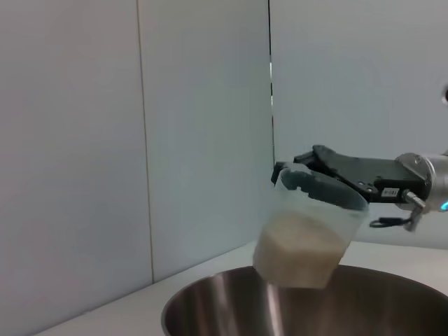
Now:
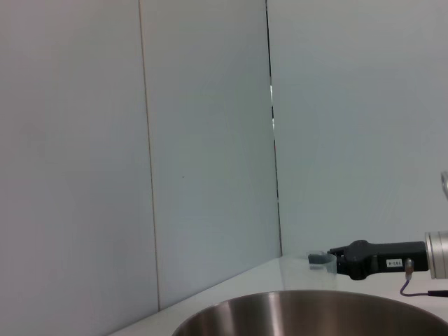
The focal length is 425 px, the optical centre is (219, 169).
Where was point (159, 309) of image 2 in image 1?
[154, 282]
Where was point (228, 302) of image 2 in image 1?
[222, 273]
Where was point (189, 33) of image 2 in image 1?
[186, 0]
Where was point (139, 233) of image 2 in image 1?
[133, 205]
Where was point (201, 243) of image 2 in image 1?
[196, 217]
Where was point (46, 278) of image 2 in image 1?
[38, 248]
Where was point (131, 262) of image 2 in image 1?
[125, 234]
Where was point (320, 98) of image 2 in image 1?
[320, 72]
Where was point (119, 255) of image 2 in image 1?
[112, 226]
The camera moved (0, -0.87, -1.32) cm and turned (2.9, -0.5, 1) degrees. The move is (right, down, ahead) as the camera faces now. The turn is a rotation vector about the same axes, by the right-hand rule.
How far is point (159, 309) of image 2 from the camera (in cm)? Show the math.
Match in image 1: (154, 282)
Lens distortion: small
With the camera's turn undone = (154, 282) rotated by (-2.9, 0.5, -1) degrees = (159, 306)
Parallax in y = 306 - 309 = -3 px, too small to triangulate
Depth: about 67.2 cm
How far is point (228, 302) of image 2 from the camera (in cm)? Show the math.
Match in image 1: (222, 273)
Lens distortion: small
With the camera's turn undone = (222, 273) rotated by (-2.9, 0.5, -1) degrees = (228, 296)
Parallax in y = 296 - 302 = -6 px, too small to triangulate
Depth: about 41.7 cm
